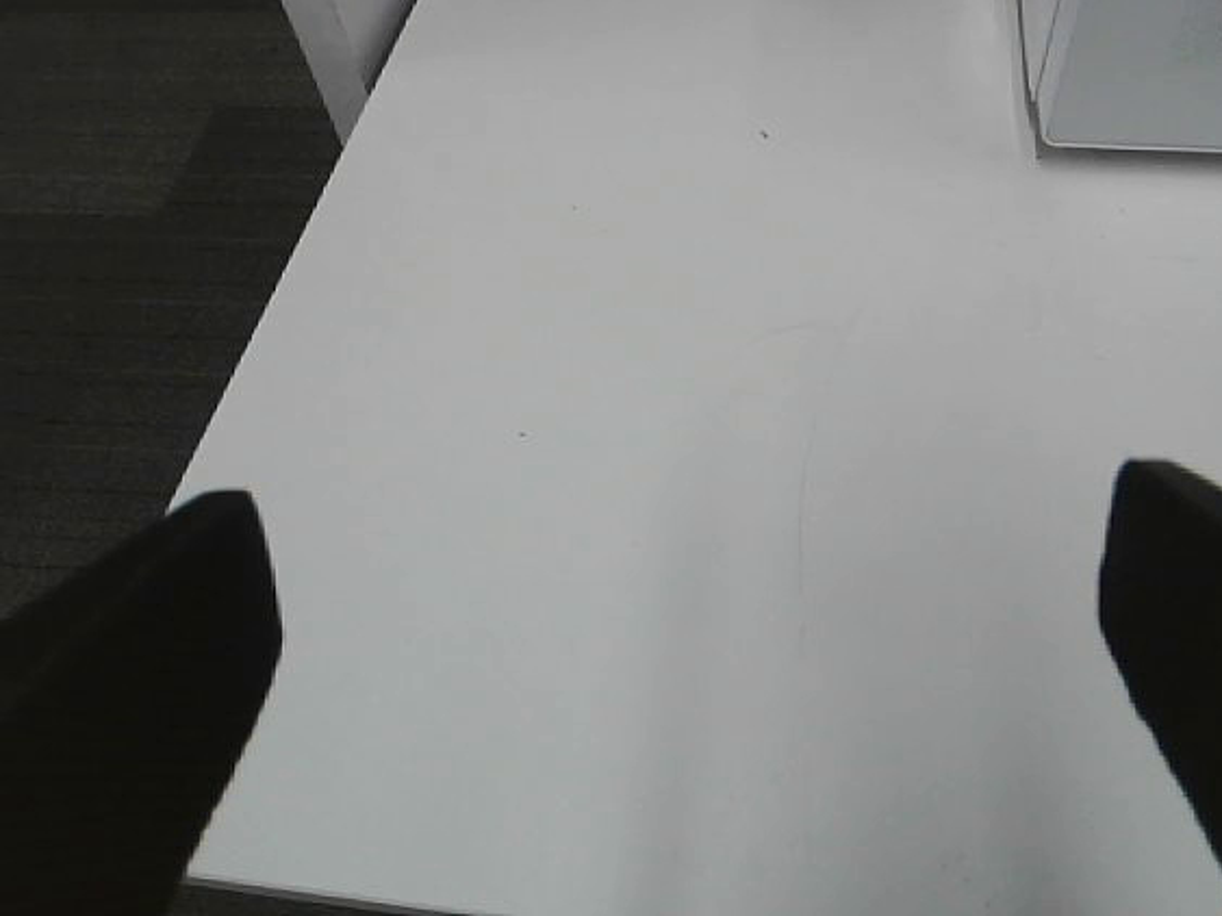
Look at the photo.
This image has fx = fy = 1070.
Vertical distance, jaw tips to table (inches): 10
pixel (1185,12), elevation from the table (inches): 3
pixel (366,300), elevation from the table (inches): 0
